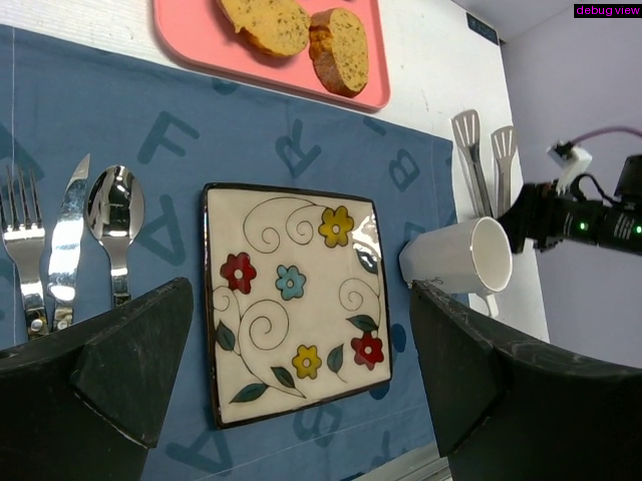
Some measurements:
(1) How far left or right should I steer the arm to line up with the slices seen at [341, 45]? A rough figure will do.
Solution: Right: 4 cm.
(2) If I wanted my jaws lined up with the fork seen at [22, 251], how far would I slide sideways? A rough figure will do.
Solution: Left: 20 cm.
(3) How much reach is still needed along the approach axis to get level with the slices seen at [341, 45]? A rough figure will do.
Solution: Approximately 40 cm.
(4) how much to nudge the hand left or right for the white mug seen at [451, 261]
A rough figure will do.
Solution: Right: 16 cm.
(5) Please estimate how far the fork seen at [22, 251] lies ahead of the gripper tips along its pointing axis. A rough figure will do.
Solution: Approximately 9 cm.
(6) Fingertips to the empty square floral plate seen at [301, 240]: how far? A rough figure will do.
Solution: Approximately 26 cm.
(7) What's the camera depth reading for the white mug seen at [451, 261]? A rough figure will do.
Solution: Approximately 43 cm.
